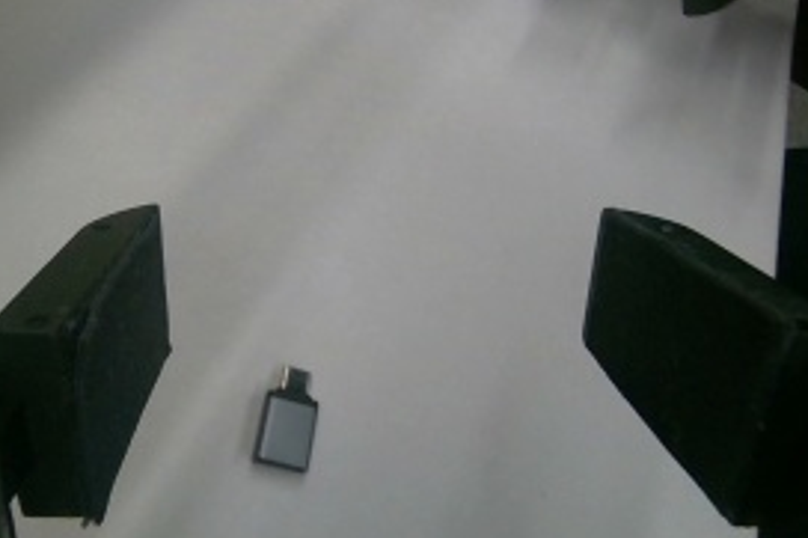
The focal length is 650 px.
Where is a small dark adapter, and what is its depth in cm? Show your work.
Location: (286, 426)
Endpoints: (279, 464), (300, 368)
Size in pixels = sqrt((300 - 279)^2 + (464 - 368)^2) = 98 px
Physical size: about 2.6 cm
Depth = focal length * physical size / size in pixels = 650 * 2.6 / 98 = 17.2 cm
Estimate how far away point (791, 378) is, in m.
0.068
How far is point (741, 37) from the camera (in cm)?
32.6
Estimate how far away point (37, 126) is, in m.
0.199
